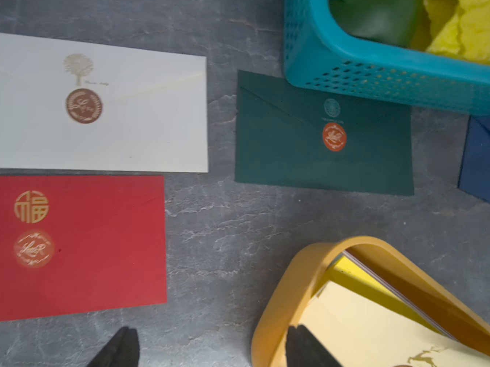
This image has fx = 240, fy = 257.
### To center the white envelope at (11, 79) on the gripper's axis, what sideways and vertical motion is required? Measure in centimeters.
In gripper coordinates, pointing the fingers straight at the white envelope at (11, 79) calls for a shift of 17.0 cm left and 7.8 cm up.

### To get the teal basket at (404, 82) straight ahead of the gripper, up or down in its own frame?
To aim directly at the teal basket at (404, 82), the end effector must shift, in its own frame, up.

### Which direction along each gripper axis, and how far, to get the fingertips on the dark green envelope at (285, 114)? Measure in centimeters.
Shift 7.9 cm right, 4.4 cm up and 20.8 cm forward.

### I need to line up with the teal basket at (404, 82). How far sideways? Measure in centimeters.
Just about 17.7 cm right.

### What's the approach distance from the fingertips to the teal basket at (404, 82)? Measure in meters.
0.181 m from the fingertips.

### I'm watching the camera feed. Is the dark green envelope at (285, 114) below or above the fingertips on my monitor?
In the image, the dark green envelope at (285, 114) is above the fingertips.

